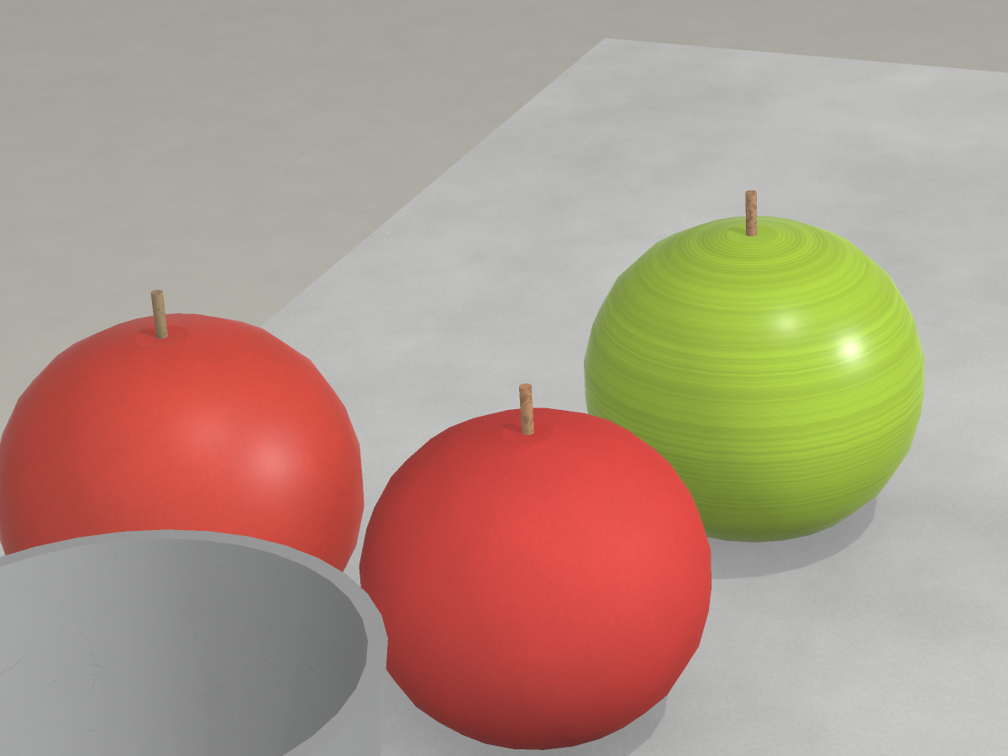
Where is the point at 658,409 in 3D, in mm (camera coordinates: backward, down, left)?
(-576, 7, -34)

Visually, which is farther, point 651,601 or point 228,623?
point 651,601

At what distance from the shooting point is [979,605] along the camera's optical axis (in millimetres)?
579

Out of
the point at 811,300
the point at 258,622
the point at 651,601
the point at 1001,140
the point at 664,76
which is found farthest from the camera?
the point at 664,76

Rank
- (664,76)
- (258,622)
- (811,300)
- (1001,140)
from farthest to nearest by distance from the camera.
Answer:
(664,76)
(1001,140)
(811,300)
(258,622)

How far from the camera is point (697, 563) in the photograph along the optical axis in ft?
1.705

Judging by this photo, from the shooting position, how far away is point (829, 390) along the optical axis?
22.41 inches

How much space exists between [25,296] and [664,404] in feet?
8.184

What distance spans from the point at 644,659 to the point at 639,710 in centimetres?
1.6

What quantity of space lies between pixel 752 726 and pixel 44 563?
0.583 feet

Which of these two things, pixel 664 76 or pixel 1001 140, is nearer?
pixel 1001 140

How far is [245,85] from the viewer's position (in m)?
3.630

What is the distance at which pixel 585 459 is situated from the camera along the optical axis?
0.513 metres

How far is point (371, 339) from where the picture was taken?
28.49 inches

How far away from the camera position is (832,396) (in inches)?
22.43

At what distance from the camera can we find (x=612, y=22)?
3797 mm

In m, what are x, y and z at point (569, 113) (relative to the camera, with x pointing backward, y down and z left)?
(-0.880, -0.089, -0.022)

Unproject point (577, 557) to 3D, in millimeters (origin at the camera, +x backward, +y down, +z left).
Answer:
(-500, 34, -14)

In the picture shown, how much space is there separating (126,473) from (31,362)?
7.695ft

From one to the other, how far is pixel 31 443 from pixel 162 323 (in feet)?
0.121

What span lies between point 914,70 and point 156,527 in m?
0.449

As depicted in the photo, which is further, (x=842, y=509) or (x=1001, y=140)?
(x=1001, y=140)

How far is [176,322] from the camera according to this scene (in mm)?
561
